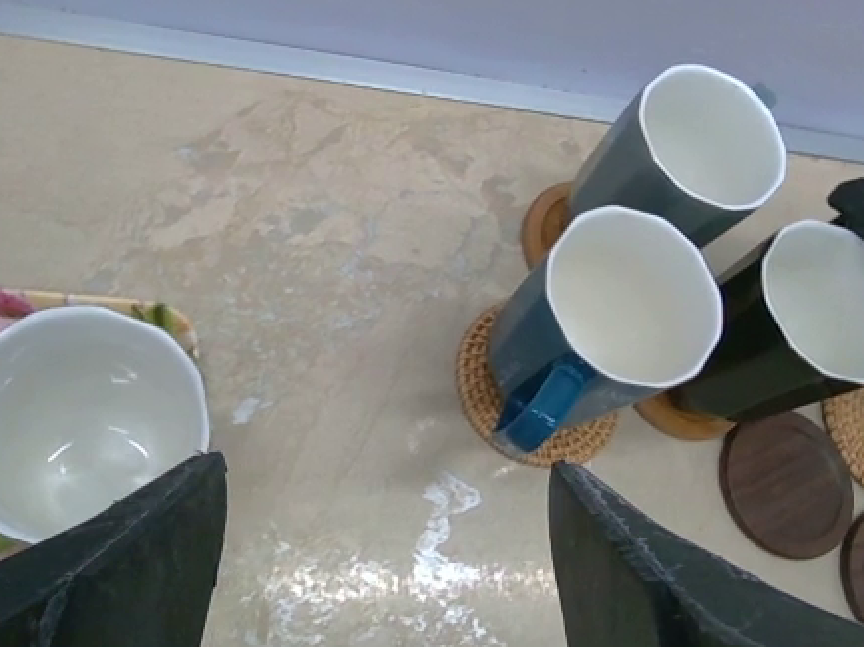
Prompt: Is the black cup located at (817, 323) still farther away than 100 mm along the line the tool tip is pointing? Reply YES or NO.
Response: YES

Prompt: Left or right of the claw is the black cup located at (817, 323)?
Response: right

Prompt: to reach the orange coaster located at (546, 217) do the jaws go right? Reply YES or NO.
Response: YES

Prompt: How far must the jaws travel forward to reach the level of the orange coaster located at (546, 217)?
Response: The orange coaster located at (546, 217) is 0.293 m ahead.

